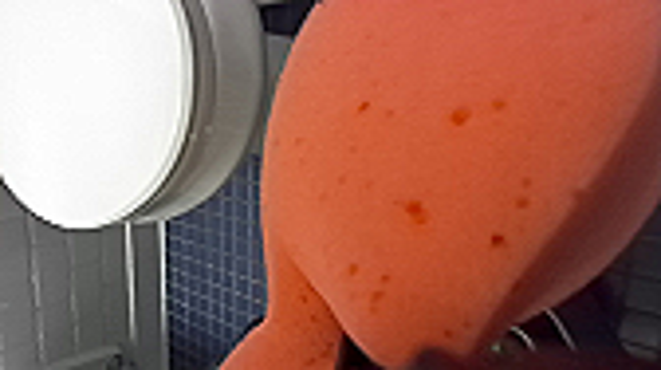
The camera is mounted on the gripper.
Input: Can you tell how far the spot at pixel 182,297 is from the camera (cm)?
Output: 110.7 centimetres
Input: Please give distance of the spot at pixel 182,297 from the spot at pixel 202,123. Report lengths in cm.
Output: 96.7 centimetres
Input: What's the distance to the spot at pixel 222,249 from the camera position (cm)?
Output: 98.1 centimetres
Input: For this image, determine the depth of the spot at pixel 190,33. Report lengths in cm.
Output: 27.5 centimetres
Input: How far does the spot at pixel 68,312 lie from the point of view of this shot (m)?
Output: 0.888 metres
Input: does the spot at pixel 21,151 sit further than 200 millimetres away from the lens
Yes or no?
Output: Yes
